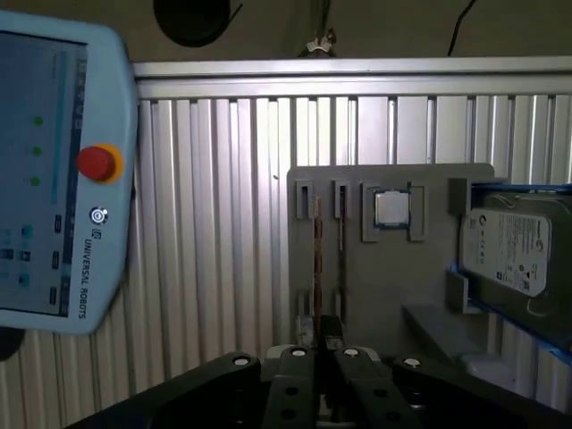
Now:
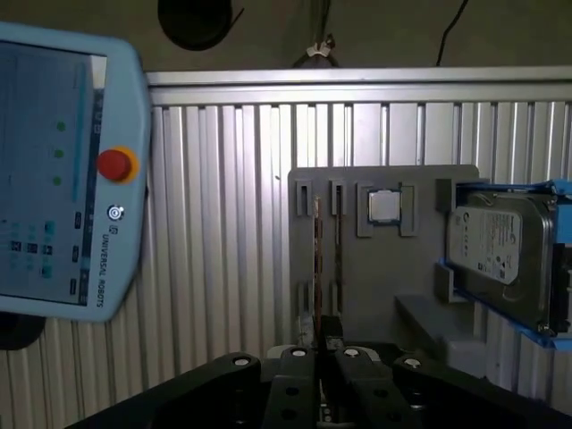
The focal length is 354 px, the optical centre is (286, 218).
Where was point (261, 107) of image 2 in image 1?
[258, 101]
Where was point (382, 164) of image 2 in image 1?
[390, 162]
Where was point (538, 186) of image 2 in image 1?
[569, 187]
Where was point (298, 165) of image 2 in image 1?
[298, 164]
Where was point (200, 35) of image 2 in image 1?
[197, 31]
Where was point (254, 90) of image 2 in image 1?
[250, 82]
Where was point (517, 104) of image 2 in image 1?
[536, 97]
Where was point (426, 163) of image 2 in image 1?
[437, 161]
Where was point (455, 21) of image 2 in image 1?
[459, 17]
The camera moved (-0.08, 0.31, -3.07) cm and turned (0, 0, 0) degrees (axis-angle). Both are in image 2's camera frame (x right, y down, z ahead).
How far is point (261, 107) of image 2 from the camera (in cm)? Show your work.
Same point in image 1: (258, 101)
Lens distortion: small
Without the rotation = (258, 101) rotated by (0, 0, 0) degrees = (258, 101)
Parallax in y = 101 - 107 = -6 px, too small to triangulate
Depth ≈ 38.3 cm
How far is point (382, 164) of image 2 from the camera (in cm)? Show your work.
Same point in image 1: (390, 162)
Lens distortion: small
Without the rotation = (390, 162) rotated by (0, 0, 0) degrees = (390, 162)
Parallax in x = 390 - 382 = 8 px, too small to triangulate
Depth ≈ 38.6 cm
